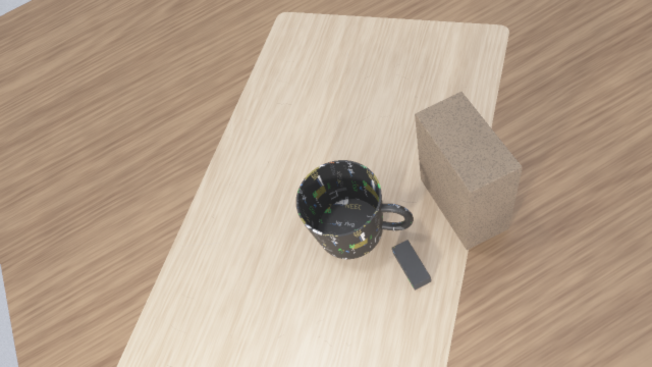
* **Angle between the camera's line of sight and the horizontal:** 58 deg
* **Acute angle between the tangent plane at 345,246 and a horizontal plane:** 85 deg
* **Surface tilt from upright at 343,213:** 90 deg
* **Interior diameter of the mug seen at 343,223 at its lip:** 9 cm
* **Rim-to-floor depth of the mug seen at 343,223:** 8 cm
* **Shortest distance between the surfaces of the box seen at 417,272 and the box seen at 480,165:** 5 cm
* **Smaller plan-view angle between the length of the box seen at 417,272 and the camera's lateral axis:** 65 deg
